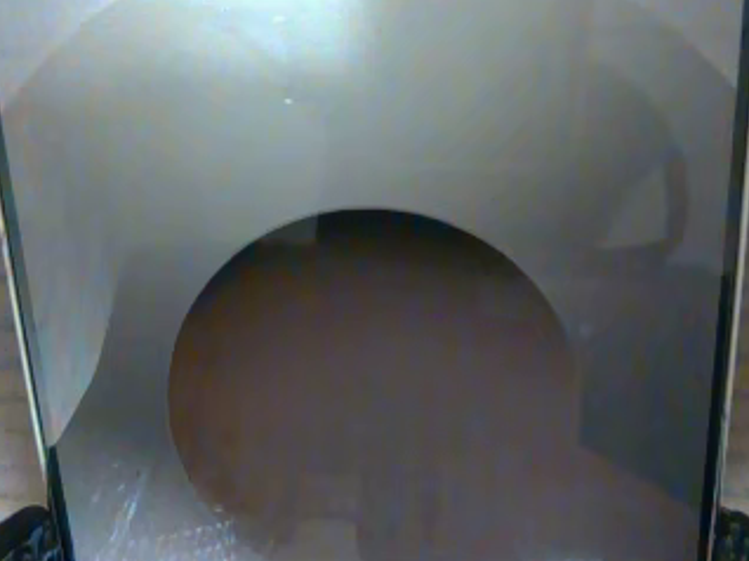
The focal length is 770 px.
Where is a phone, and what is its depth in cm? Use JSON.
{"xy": [368, 123], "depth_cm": 8.3}
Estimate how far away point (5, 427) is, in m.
0.098
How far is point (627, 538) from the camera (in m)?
0.095
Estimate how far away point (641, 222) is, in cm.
8.7
